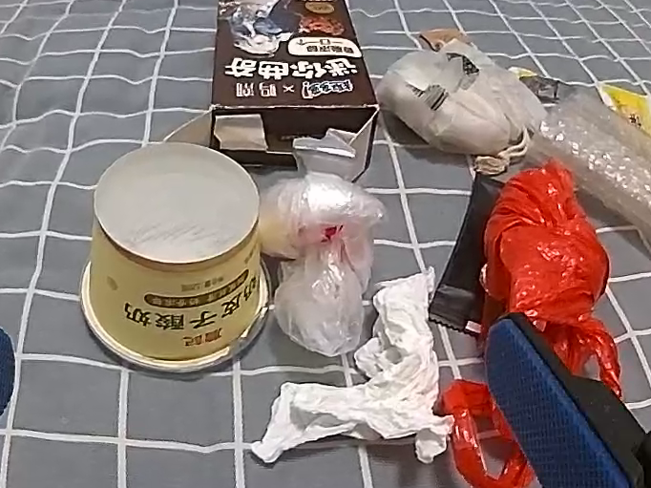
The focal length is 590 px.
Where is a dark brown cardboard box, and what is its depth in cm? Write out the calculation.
Pixel: (291, 68)
Opposite edges: (213, 74), (368, 74)
Size in pixels = 368 - 213 = 155 px
Actual size: about 9.0 cm
Depth = focal length * actual size / size in pixels = 590 * 9.0 / 155 = 34.3 cm
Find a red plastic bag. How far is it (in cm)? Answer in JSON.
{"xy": [546, 263], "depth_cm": 21.8}
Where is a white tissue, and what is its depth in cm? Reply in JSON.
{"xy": [392, 405], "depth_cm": 20.5}
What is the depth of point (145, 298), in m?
0.219
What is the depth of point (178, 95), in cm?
38.9
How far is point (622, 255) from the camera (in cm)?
28.4
